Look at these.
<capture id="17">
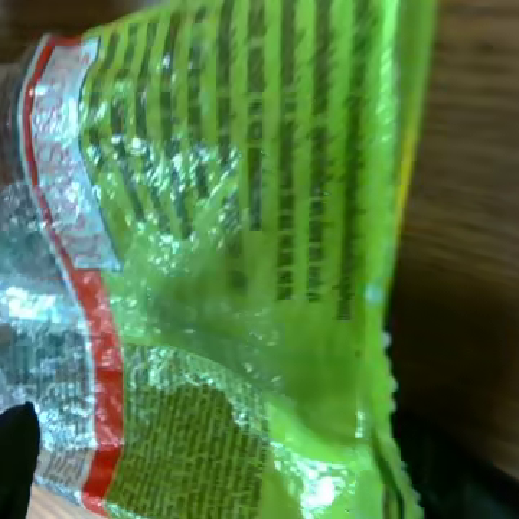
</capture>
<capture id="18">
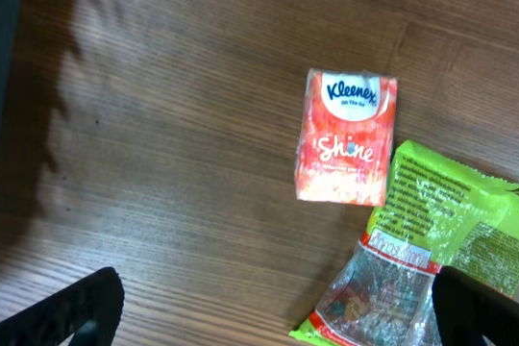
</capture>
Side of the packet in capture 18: right.
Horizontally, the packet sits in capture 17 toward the left.
